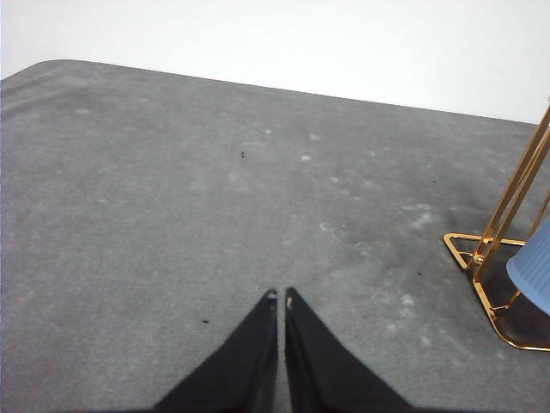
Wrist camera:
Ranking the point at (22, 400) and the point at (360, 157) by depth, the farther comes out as the point at (360, 157).
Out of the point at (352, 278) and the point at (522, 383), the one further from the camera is the point at (352, 278).
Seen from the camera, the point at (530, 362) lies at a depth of 26.7 cm.
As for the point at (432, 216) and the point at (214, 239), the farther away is the point at (432, 216).
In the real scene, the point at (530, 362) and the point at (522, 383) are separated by 2.2 cm, point to point.
